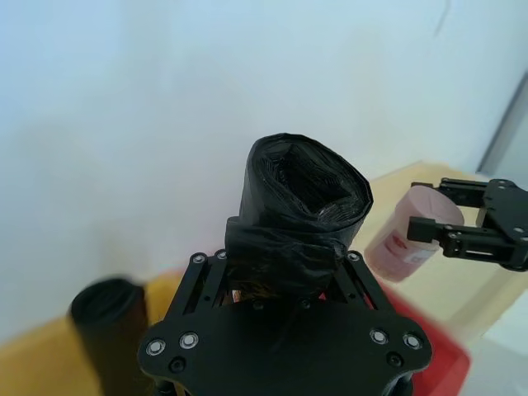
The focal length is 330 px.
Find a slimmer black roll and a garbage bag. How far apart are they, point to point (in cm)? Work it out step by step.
Slimmer black roll: pixel (109, 309), depth ≈ 22.1 cm
Garbage bag: pixel (272, 260), depth ≈ 12.5 cm
Gap across the image ≈ 12.1 cm
Depth gap = 22.1 - 12.5 = 9.6 cm
Distance = √(gap across the image² + depth gap²) = √(12.1² + 9.6²) = 15.4 cm
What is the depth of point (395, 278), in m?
0.273
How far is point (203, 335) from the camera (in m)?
0.110
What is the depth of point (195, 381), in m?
0.094
